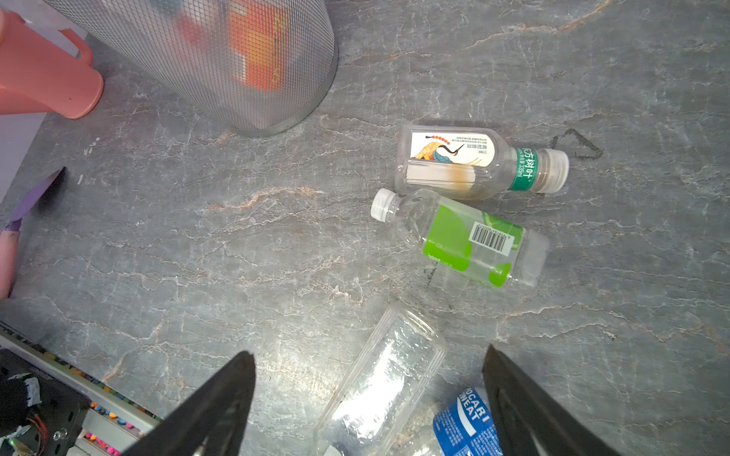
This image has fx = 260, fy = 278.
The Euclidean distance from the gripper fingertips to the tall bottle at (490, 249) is 16.6cm.
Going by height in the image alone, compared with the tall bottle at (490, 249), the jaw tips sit lower.
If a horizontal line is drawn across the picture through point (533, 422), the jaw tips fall above it.
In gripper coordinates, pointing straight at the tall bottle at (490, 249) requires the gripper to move down.
